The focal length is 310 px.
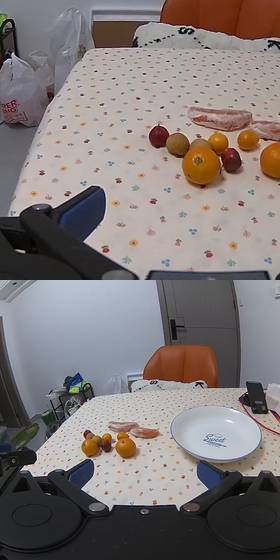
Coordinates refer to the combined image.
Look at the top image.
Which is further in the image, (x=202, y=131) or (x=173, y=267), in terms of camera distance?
(x=202, y=131)

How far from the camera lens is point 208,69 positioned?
0.55m

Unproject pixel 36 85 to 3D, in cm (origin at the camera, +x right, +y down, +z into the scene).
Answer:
(-54.8, -27.0, 152.2)

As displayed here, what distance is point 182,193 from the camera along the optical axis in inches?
12.11

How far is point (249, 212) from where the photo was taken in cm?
28.3

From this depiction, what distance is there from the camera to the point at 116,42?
175.3 centimetres

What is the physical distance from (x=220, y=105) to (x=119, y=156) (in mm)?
181

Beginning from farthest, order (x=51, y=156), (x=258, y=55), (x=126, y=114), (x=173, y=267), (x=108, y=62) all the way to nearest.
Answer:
(x=258, y=55)
(x=108, y=62)
(x=126, y=114)
(x=51, y=156)
(x=173, y=267)

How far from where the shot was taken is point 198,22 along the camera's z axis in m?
0.93

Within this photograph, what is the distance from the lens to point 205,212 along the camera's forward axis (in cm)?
28.7

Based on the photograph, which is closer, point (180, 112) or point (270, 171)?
point (270, 171)

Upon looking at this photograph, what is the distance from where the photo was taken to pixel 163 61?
572 mm

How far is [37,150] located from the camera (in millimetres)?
362

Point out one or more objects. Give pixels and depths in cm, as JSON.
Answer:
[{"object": "table", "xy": [129, 88], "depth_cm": 48.4}]

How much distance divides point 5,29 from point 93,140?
5.297 feet

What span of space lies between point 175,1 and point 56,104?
63.9 centimetres

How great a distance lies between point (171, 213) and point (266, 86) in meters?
0.32

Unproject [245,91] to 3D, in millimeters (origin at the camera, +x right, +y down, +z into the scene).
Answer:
(173, -79, 476)
